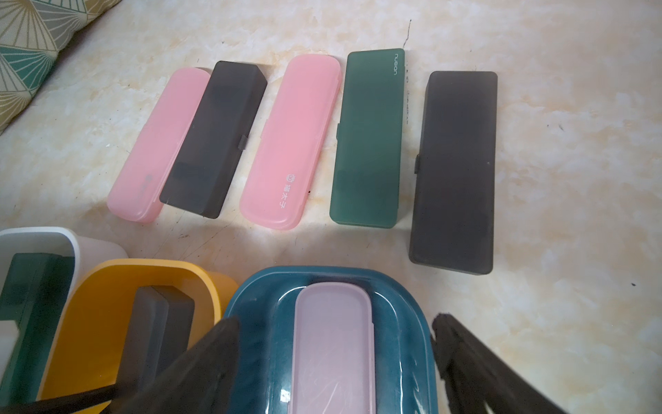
[request] What's the sideways correction so the jaws line up with the pink case at x=274, y=196? Roughly is fine.
[reply] 74 millimeters to the left
[request] Break down the path from the hand to the dark green case at x=366, y=174 into its three gripper-frame parts. Roughly is fine.
[reply] 31 millimeters to the right, 2 millimeters up and 179 millimeters forward
[request] Relative to the TCP, is the black case at x=198, y=180 off to the right? (Y/N)
[reply] N
[request] How much farther forward along the gripper's pointing direction is the pink case at x=274, y=196 than the fingertips? Roughly is fine.
[reply] 186 millimeters
[request] How far in the gripper's pointing direction does the black case at x=198, y=180 lie beyond the fingertips? Roughly is fine.
[reply] 211 millimeters
